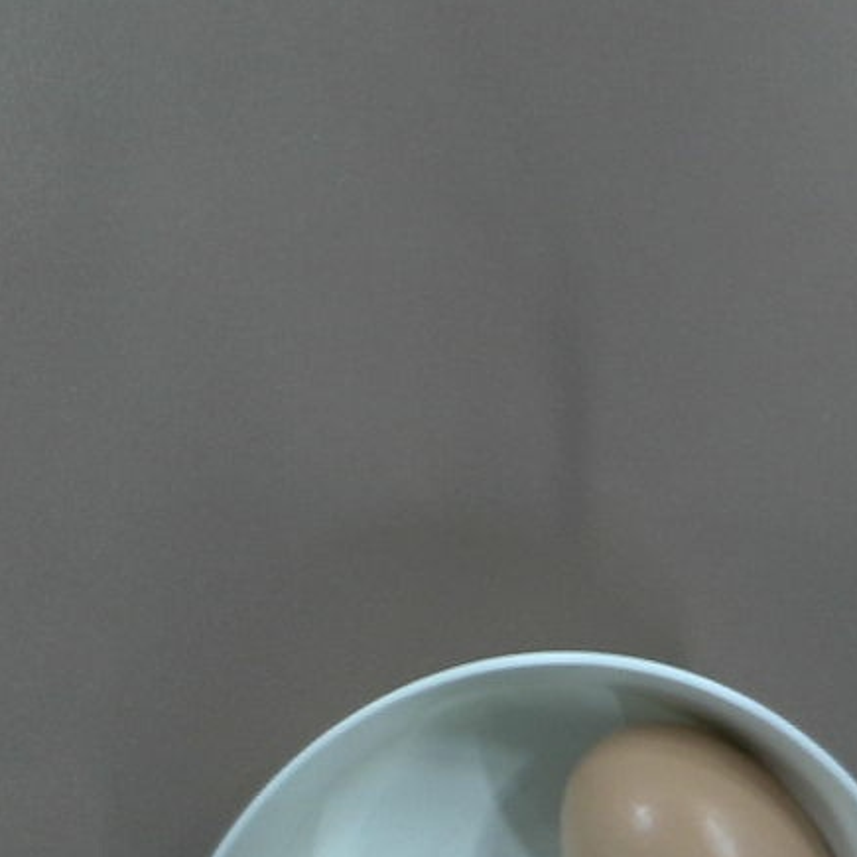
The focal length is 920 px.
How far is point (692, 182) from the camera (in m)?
0.19
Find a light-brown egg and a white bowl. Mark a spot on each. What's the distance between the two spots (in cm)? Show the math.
Light-brown egg: pixel (704, 830), depth ≈ 15.0 cm
White bowl: pixel (513, 666), depth ≈ 16.1 cm
Difference across the image ≈ 4.0 cm
Depth difference = 16.1 - 15.0 = 1.1 cm
Distance = √(difference across the image² + depth difference²) = √(4.0² + 1.1²) = 4.1 cm
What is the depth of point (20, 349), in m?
0.19
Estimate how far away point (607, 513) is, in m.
0.19
